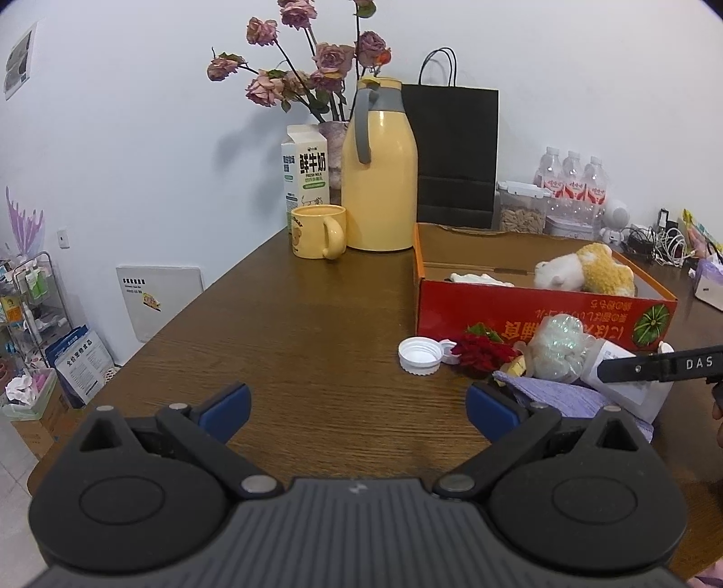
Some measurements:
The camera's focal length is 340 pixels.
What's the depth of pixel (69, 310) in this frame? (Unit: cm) around 120.9 centimeters
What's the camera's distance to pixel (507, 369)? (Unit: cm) around 25.5 centimeters
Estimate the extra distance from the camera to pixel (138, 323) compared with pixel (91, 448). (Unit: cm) around 104.6 centimeters
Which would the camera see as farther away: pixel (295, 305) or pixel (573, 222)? pixel (573, 222)
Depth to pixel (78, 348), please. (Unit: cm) around 106.2 centimeters
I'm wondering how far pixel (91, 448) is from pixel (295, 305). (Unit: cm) around 34.9 centimeters
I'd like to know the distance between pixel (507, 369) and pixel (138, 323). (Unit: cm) around 130.3 centimeters
